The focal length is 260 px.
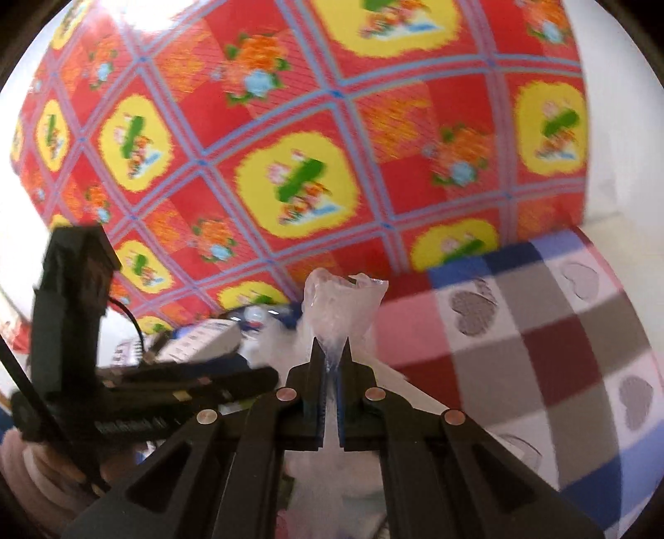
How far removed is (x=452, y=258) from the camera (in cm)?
29.1

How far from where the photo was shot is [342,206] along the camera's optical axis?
259mm

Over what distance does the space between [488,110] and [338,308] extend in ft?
0.74

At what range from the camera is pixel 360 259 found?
12.12 inches

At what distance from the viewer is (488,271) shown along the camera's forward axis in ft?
0.83

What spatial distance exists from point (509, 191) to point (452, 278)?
12.3 centimetres

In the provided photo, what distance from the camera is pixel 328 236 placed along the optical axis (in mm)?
287

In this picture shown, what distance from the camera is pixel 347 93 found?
0.580 ft

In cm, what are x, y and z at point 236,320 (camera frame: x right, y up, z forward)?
(-13.7, -6.0, 34.3)

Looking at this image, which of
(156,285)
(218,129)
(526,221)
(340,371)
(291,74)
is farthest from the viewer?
(156,285)

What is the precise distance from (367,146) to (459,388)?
23.2cm

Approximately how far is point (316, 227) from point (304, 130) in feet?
0.36

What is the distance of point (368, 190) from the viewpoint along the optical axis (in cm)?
24.4

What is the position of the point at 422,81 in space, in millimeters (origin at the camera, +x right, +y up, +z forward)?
(77, 169, 161)

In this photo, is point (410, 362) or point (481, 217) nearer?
point (410, 362)

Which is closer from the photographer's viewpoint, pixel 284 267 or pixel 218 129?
pixel 218 129

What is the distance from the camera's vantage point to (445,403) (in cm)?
18.4

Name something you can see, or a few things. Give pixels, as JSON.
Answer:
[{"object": "clear plastic bag", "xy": [342, 307]}]
